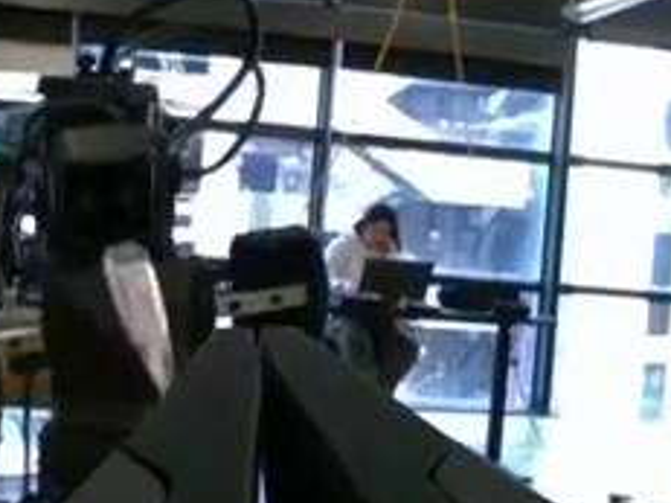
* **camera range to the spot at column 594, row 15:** 16 feet.
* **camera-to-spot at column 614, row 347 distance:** 17 feet.
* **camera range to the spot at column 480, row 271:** 16 feet.
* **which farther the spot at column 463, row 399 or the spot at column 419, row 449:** The spot at column 463, row 399.
